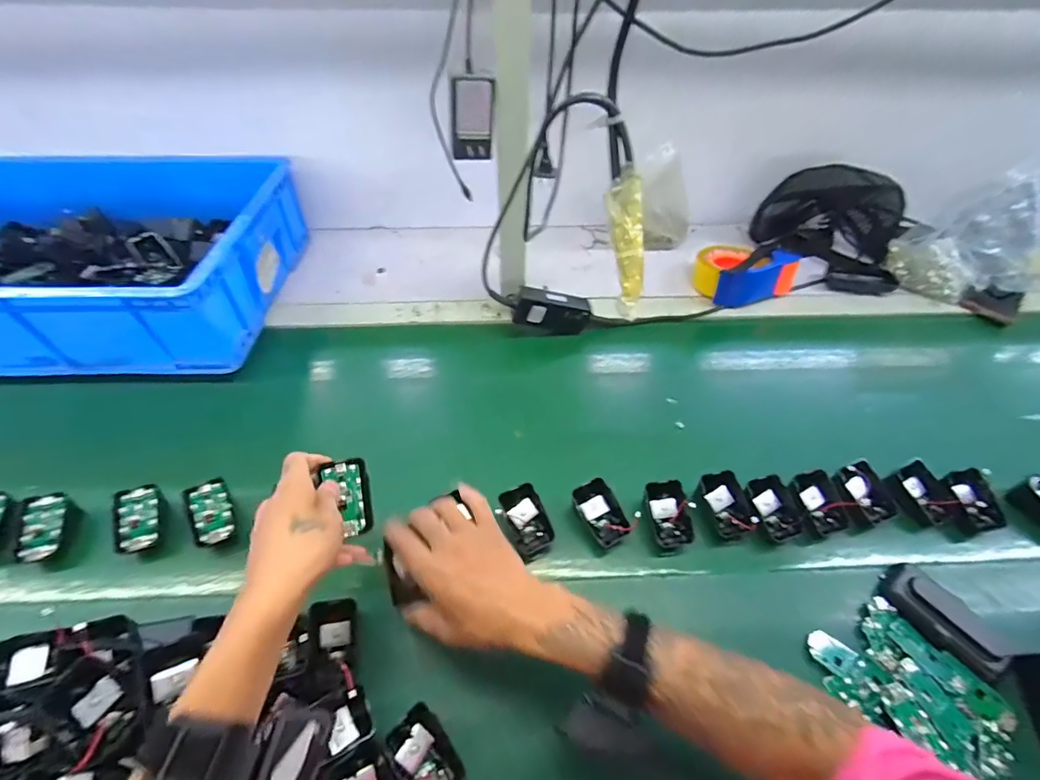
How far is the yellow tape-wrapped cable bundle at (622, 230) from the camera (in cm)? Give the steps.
Edge pixels: (623, 170), (627, 313)
Physical size ≈ 7.4 cm
Apparent size = √((627 − 623)² + (313 − 170)²) = 143 px
Focal length ≈ 470 px
Depth = focal length × physical size ÷ apparent size = 470 × 7.4 ÷ 143 = 24.3 cm
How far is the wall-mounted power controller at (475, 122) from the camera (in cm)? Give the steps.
Edge pixels: (472, 74), (472, 160)
Physical size ≈ 9.5 cm
Apparent size = 160 − 74 = 86 px
Depth = focal length × physical size ÷ apparent size = 470 × 9.5 ÷ 86 = 51.9 cm
